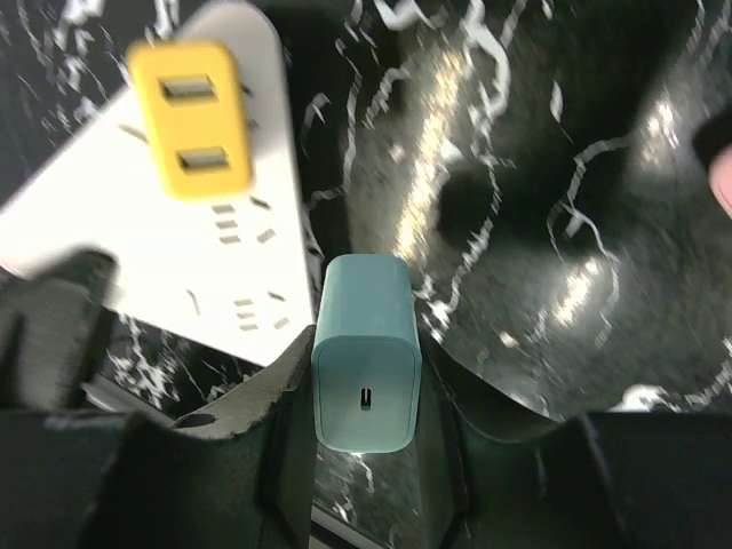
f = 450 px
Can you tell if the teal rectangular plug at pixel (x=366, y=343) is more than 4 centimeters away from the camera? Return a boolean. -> True
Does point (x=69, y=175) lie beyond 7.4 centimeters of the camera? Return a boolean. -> True
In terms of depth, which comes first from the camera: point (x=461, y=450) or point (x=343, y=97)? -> Point (x=461, y=450).
